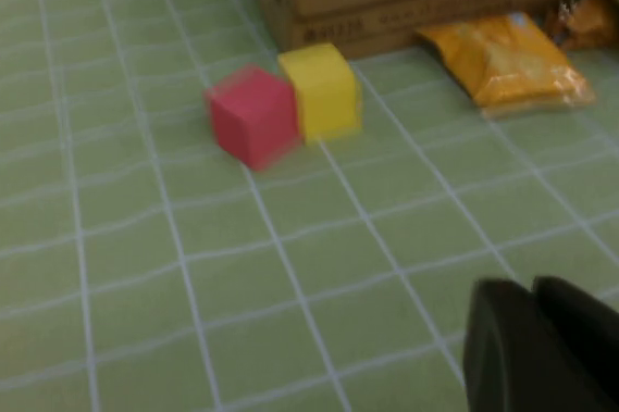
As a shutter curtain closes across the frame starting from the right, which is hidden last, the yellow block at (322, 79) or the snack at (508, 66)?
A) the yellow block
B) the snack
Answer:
A
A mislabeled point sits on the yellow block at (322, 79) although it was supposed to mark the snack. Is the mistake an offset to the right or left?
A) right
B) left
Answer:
B
